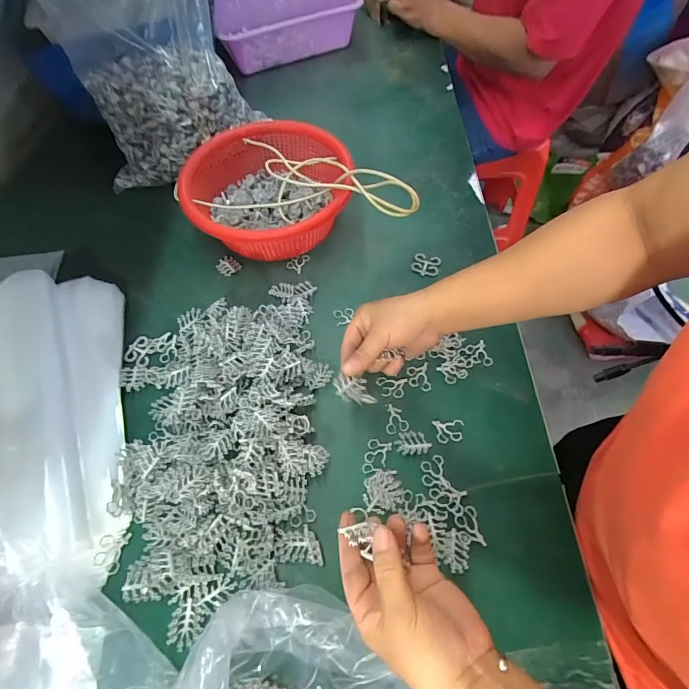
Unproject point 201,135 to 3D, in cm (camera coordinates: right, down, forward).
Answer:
(-21.6, -31.6, 58.1)

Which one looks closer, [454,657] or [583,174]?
[454,657]

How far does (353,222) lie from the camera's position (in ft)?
1.870

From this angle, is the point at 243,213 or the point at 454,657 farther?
the point at 243,213

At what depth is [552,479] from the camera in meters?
0.391

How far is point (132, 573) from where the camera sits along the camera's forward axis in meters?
0.352

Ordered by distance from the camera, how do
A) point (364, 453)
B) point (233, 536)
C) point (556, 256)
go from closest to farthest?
point (556, 256) → point (233, 536) → point (364, 453)

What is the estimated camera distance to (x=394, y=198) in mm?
429

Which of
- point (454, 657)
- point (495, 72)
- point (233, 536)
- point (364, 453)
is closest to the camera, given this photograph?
point (454, 657)

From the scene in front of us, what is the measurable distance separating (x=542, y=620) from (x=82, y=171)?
33.51 inches

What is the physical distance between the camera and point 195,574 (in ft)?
1.152

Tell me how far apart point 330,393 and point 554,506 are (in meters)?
0.255

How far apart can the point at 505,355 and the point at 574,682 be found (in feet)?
0.989

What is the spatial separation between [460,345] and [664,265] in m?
0.208

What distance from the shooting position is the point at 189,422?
418 mm

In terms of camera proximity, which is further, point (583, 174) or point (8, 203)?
point (583, 174)

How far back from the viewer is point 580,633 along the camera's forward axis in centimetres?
33.1

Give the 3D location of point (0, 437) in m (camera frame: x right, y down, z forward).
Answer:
(-0.325, 0.088, 0.363)

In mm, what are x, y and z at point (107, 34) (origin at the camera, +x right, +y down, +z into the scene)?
(-311, -407, 506)

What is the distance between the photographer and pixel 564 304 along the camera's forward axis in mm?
342

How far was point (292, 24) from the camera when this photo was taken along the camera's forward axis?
698 millimetres

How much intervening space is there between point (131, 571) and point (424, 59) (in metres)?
0.919

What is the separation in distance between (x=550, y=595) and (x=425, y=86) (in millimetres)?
775
